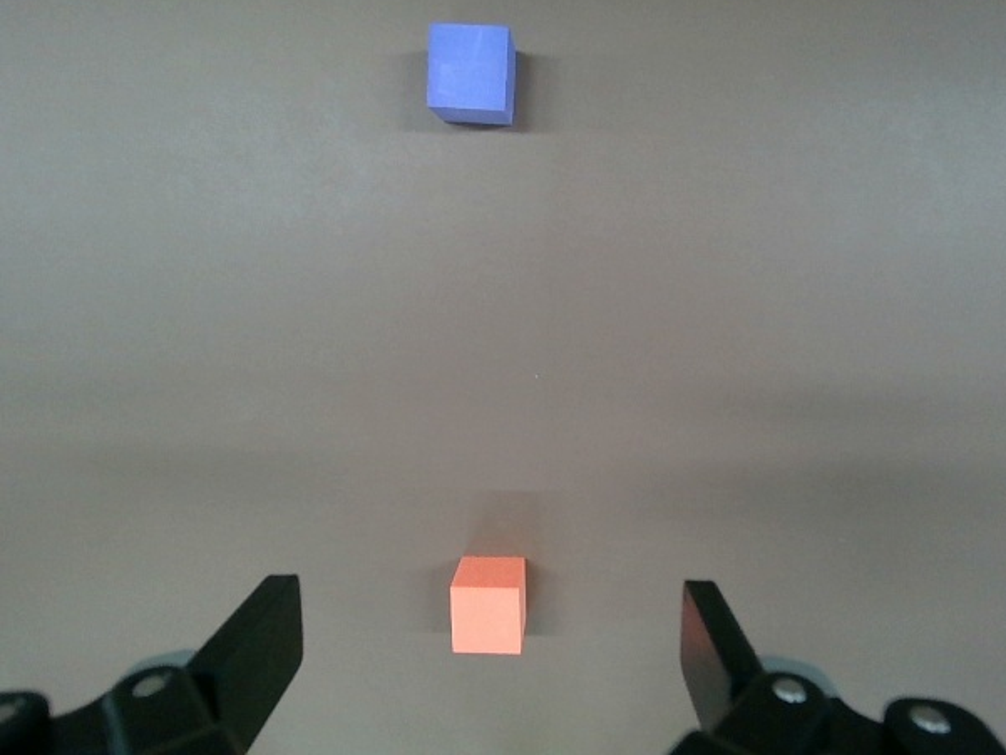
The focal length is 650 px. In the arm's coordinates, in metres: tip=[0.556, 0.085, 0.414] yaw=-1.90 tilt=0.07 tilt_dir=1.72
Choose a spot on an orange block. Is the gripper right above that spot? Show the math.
Orange block: at (489, 583)
Where the gripper would land: (551, 353)
Gap right in the picture ≈ -0.056 m
Gap up in the picture ≈ -0.199 m
Picture right, in the arm's axes = (cos(yaw), sin(yaw)) = (cos(-1.90), sin(-1.90)) = (-0.323, -0.946)
Picture up, in the arm's axes = (-sin(yaw), cos(yaw)) = (0.946, -0.323)
Move = gap right × picture right + gap up × picture up = -0.056 × (-0.323, -0.946) + (-0.199) × (0.946, -0.323) = (-0.170, 0.117) m
New position = tip + move = (0.556, 0.085) + (-0.170, 0.117) = (0.386, 0.202) m
Length of the move = √((-0.170)² + 0.117²) = 0.206 m
Lined up (within 0.02 m)? 0.206 ≥ 0.02, so no
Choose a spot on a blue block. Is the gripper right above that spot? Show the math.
Blue block: at (471, 56)
Where the gripper would land: (551, 353)
Gap right in the picture ≈ -0.054 m
Gap up in the picture ≈ 0.233 m
Picture right, in the arm's axes = (cos(yaw), sin(yaw)) = (cos(-1.90), sin(-1.90)) = (-0.323, -0.946)
Picture up, in the arm's axes = (-sin(yaw), cos(yaw)) = (0.946, -0.323)
Move = gap right × picture right + gap up × picture up = -0.054 × (-0.323, -0.946) + 0.233 × (0.946, -0.323) = (0.238, -0.024) m
New position = tip + move = (0.556, 0.085) + (0.238, -0.024) = (0.794, 0.061) m
Length of the move = √(0.238² + (-0.024)²) = 0.239 m
Lined up (within 0.02 m)? 0.239 ≥ 0.02, so no
